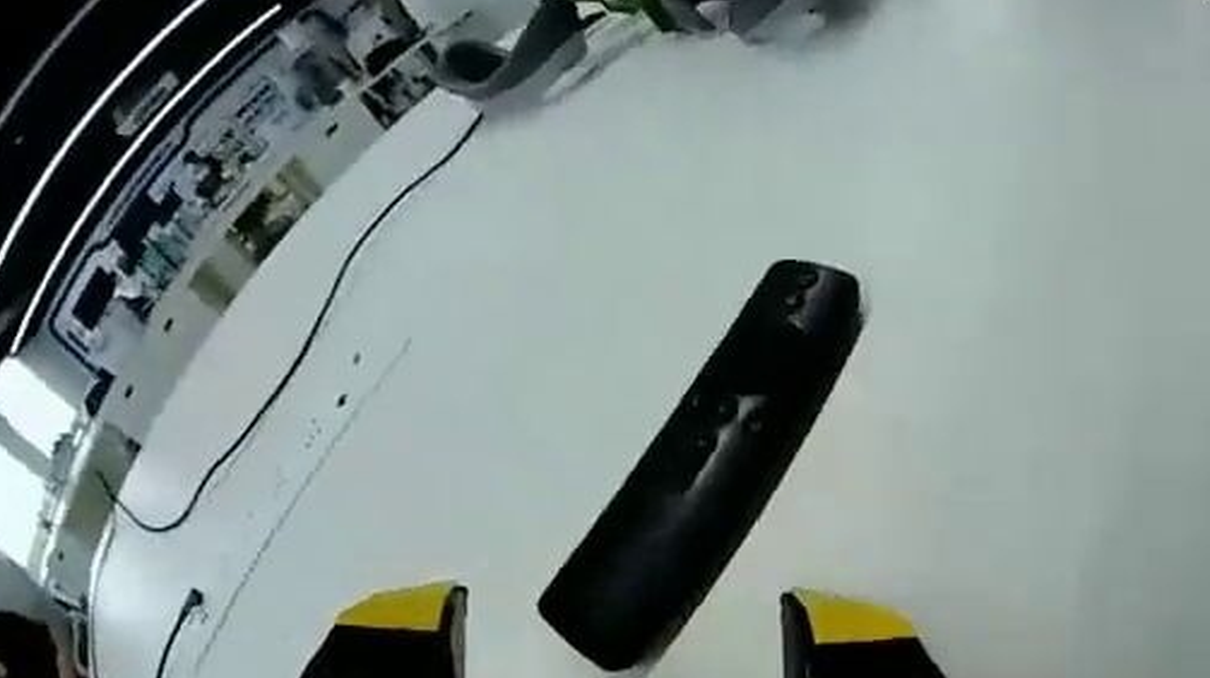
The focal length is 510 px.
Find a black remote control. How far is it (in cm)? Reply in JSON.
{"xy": [715, 455], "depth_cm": 14.8}
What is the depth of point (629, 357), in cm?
20.5
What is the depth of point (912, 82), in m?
0.240
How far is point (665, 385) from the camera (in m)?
0.189
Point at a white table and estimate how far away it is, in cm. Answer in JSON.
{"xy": [1038, 203], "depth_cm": 15.8}
